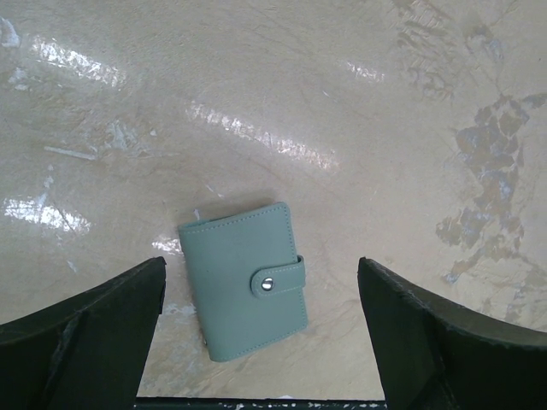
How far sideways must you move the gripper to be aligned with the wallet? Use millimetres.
14 millimetres left, roughly.
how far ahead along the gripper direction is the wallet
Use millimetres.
The wallet: 40 millimetres.
